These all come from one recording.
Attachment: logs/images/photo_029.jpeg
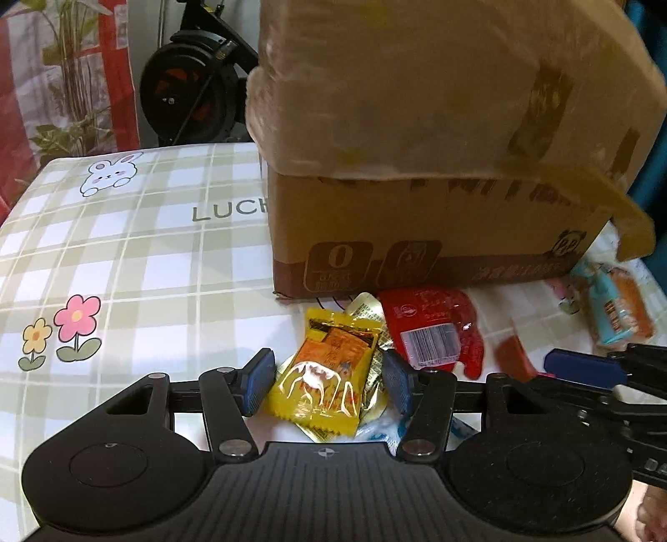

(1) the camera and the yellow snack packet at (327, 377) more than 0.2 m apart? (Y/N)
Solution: N.
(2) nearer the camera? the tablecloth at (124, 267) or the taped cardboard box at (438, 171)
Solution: The taped cardboard box.
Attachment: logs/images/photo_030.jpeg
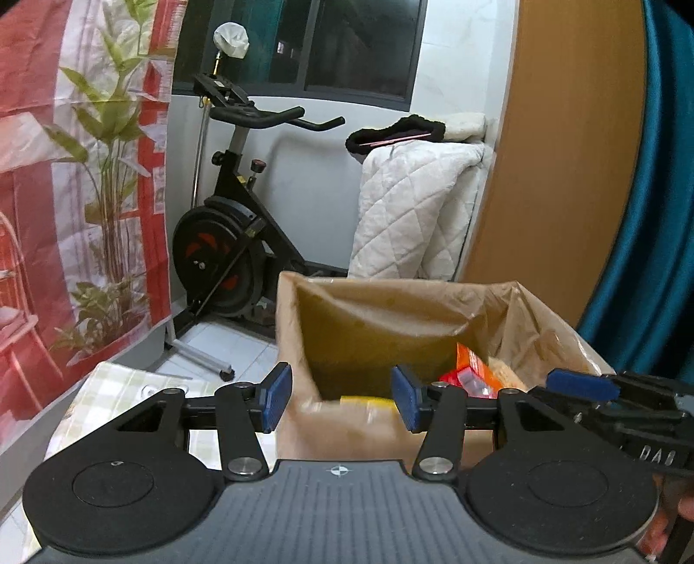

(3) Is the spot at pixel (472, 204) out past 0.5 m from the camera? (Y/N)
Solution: Y.
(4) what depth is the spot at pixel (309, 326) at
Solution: ~0.344 m.
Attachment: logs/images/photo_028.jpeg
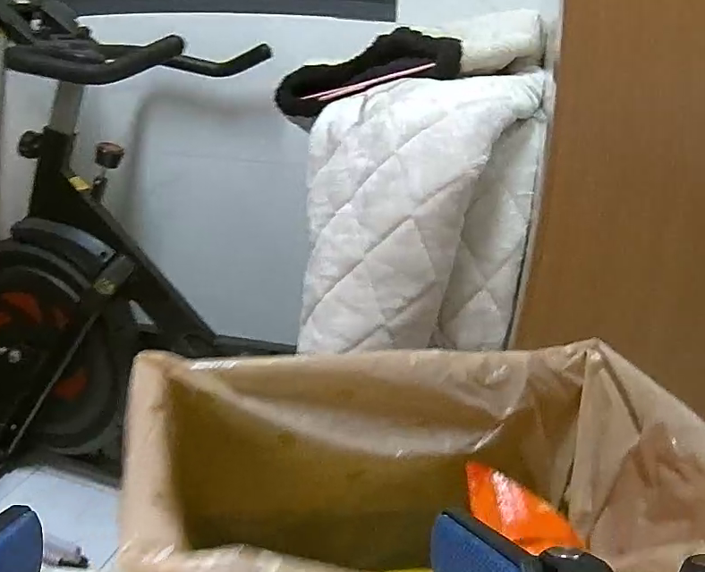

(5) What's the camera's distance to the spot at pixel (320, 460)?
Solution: ~0.382 m.
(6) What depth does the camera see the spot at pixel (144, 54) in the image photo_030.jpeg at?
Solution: ~0.538 m.
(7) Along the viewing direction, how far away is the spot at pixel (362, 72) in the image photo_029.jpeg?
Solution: ~0.087 m.
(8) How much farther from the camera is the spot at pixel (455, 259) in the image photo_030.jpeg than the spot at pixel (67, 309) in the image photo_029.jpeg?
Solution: 0.606 m.
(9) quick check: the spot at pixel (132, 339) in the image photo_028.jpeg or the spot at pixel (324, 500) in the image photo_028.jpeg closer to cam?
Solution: The spot at pixel (324, 500) in the image photo_028.jpeg.
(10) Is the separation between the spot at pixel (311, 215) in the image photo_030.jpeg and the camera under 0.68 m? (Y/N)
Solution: N.
